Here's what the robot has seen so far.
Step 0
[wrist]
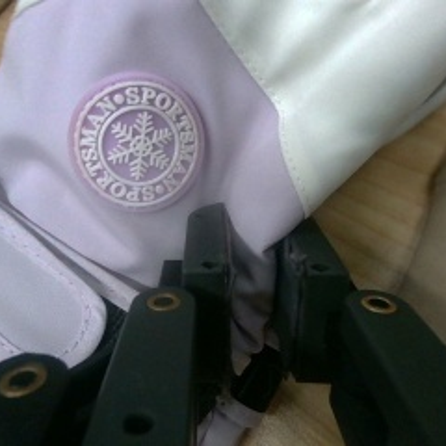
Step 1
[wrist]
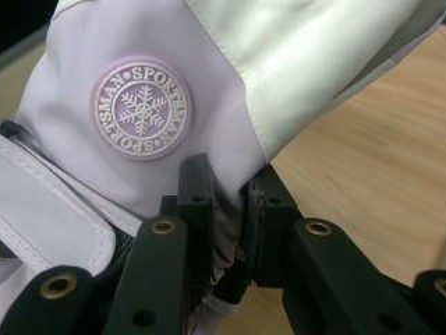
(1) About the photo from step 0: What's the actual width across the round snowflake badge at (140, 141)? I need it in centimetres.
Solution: 2.8 cm
